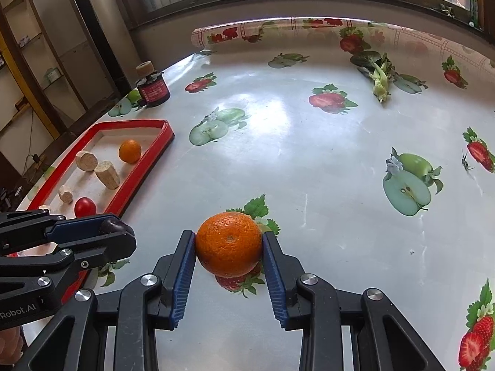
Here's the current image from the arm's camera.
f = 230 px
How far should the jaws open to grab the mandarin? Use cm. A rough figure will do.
3

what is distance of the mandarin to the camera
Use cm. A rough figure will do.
11

